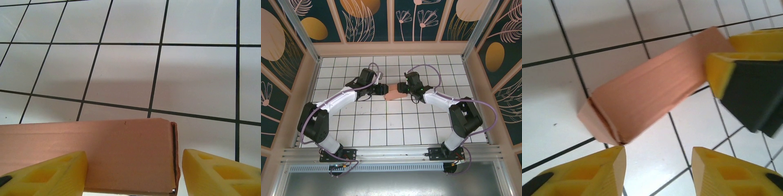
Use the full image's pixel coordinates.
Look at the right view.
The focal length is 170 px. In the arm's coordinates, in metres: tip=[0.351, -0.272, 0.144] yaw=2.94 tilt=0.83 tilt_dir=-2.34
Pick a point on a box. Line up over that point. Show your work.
Box: at (653, 91)
Going straight down, the gripper lands at: (604, 141)
Error right in the picture ~ 0.012 m
Error up in the picture ~ 0.042 m
Picture right, in the arm's axes = (cos(yaw), sin(yaw)) = (cos(2.94), sin(2.94)) = (-0.980, 0.200)
Picture up, in the arm's axes = (-sin(yaw), cos(yaw)) = (-0.200, -0.980)
Move = error right * picture right + error up * picture up = 0.012 * (-0.980, 0.200) + 0.042 * (-0.200, -0.980) = (-0.020, -0.039) m
New position = tip + move = (0.351, -0.272) + (-0.020, -0.039) = (0.331, -0.311) m
Distance to move = sqrt((-0.020)**2 + (-0.039)**2) = 0.044 m
Lined up already (within 0.02 m)? 0.044 >= 0.02, so no
